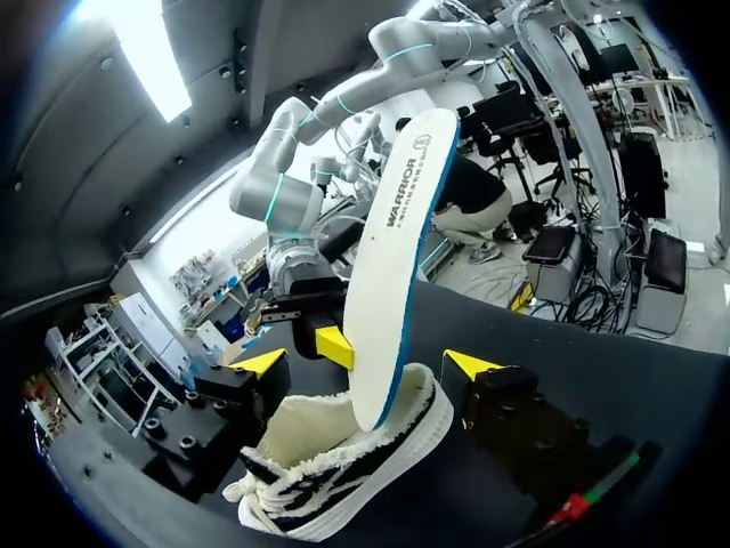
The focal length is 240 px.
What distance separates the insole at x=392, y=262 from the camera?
It's 5.8 in away.
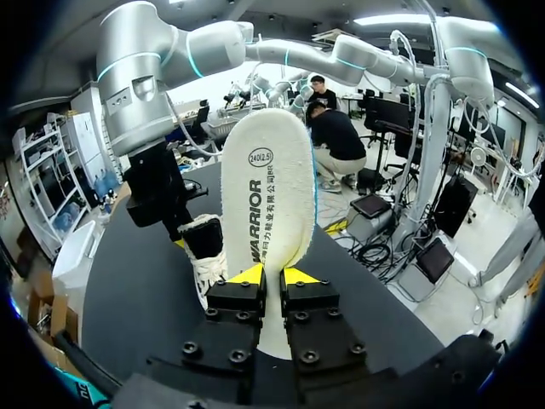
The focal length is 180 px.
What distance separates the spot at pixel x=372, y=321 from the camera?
It's 8.3 in away.
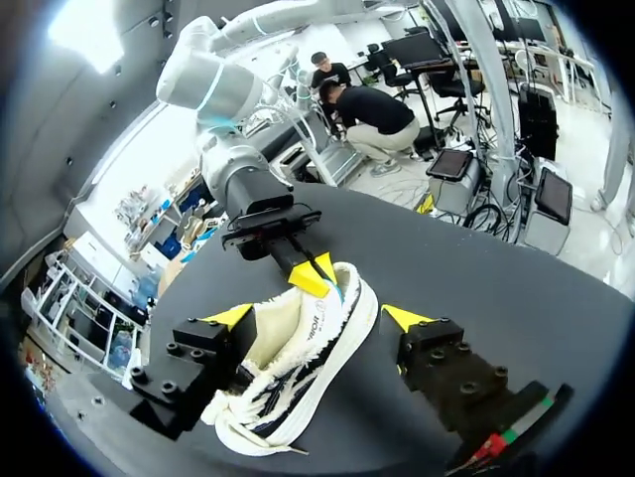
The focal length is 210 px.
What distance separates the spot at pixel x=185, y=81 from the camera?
It's 7.1 in away.
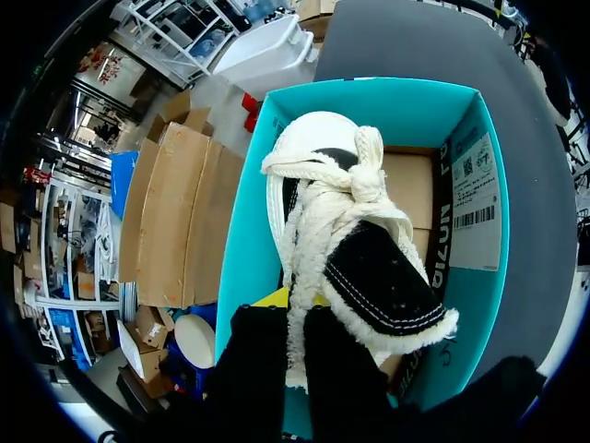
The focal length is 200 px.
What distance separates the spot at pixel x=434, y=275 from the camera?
It's 6.8 in away.
